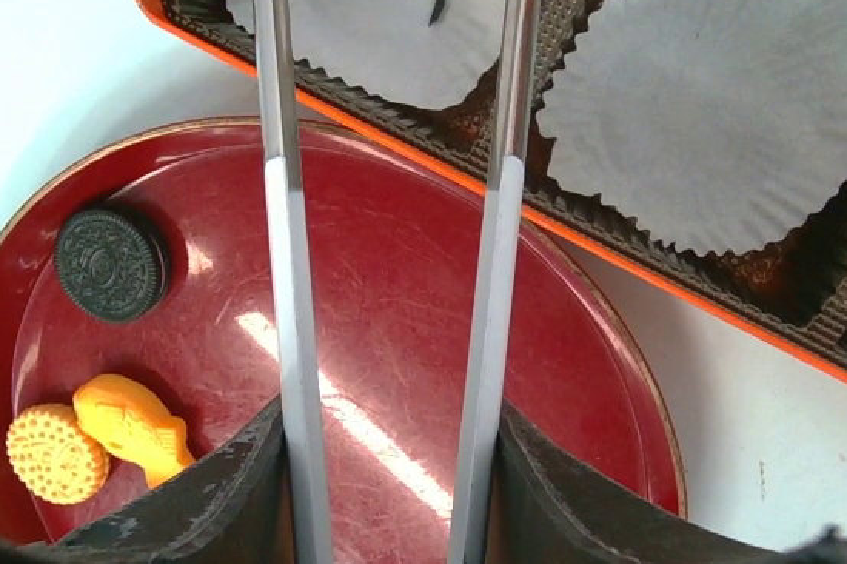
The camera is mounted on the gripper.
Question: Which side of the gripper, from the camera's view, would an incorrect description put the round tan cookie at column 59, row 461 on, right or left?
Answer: right

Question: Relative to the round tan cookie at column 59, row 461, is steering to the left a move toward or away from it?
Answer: toward

